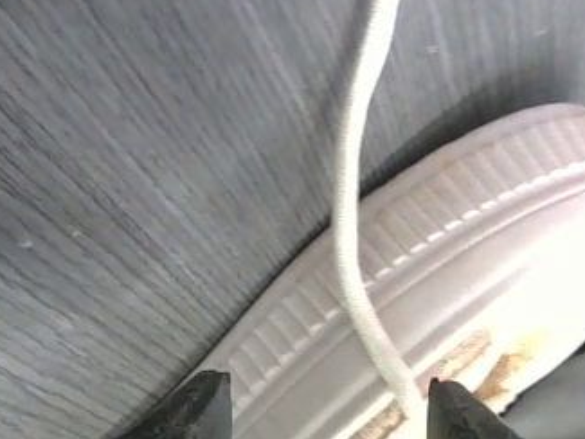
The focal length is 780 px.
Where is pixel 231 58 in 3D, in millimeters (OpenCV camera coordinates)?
(-11, -28, 142)

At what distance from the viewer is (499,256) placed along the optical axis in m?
0.17

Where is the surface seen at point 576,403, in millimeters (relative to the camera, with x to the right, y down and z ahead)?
(157, 101, 412)

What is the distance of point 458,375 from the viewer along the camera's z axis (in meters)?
0.18

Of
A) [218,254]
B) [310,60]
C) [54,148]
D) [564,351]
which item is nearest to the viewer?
[54,148]

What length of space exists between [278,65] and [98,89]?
0.04 m

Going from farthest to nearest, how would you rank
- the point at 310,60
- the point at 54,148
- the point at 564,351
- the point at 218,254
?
the point at 564,351 > the point at 218,254 > the point at 310,60 > the point at 54,148

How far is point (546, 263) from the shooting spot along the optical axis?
17.3 cm

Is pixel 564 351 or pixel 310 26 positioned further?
pixel 564 351

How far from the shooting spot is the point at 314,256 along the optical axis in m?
0.18

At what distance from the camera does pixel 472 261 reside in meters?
0.17

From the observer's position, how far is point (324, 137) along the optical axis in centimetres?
17.3

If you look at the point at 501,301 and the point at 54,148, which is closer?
the point at 54,148

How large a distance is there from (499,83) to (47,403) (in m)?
0.14

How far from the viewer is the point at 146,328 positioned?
0.18 meters

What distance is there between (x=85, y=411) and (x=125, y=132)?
0.08m

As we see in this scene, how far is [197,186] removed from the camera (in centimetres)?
15.7

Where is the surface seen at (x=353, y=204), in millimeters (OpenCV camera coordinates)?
(14, -3, 178)

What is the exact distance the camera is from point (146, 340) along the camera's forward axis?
0.18 meters

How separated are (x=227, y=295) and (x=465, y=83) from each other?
0.08 m

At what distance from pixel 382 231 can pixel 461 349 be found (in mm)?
33
